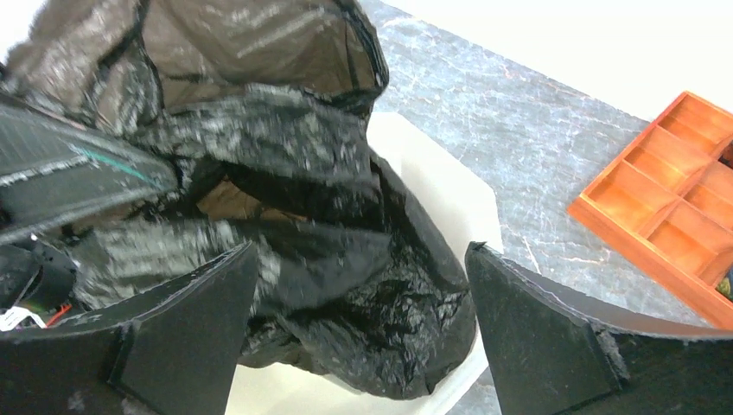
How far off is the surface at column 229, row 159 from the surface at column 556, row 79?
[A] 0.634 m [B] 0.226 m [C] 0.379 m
A
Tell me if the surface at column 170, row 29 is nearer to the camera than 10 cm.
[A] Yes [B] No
B
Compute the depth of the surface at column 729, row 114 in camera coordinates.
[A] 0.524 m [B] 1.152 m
A
